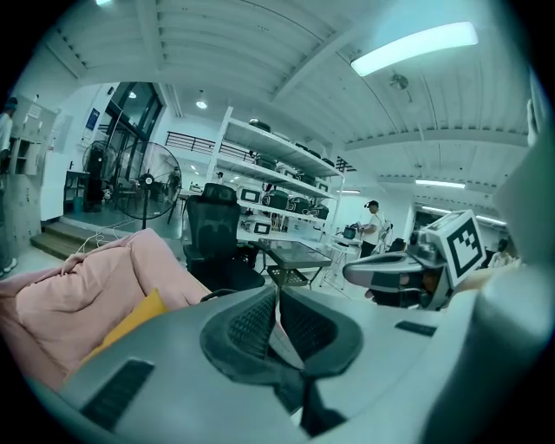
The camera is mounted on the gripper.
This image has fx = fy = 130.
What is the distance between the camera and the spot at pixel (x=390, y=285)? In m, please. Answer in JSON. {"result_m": 0.12}
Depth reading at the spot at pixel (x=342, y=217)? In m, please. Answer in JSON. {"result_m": 5.36}
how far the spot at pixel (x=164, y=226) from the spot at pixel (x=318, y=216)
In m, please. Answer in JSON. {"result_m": 2.88}
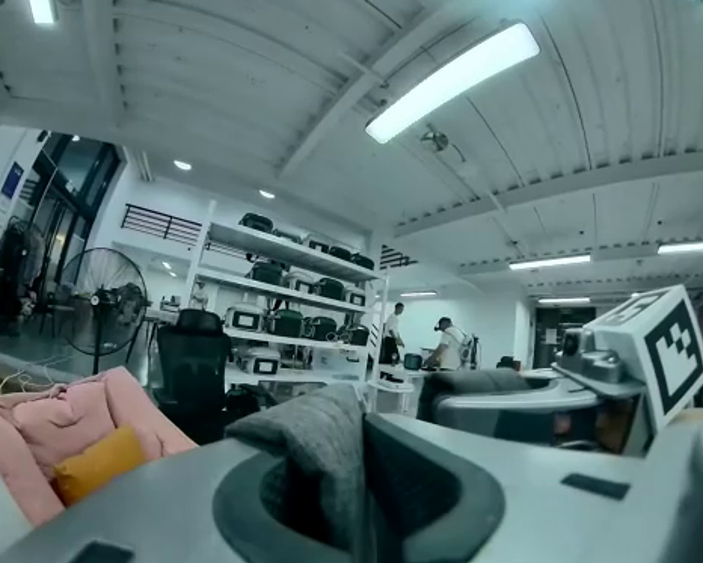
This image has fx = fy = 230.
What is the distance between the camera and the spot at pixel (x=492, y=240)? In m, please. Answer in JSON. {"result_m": 3.38}
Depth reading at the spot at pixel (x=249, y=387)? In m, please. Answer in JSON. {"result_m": 1.35}
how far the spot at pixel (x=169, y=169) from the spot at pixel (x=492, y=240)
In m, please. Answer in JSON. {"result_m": 8.43}
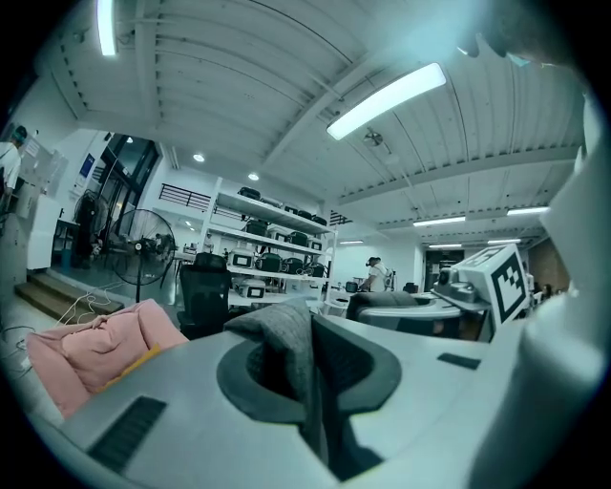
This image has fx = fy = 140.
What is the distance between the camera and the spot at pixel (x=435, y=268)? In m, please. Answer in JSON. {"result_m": 4.64}
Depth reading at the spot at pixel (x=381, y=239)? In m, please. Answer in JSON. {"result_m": 4.94}
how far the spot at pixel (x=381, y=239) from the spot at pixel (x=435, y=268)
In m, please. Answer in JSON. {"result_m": 2.80}
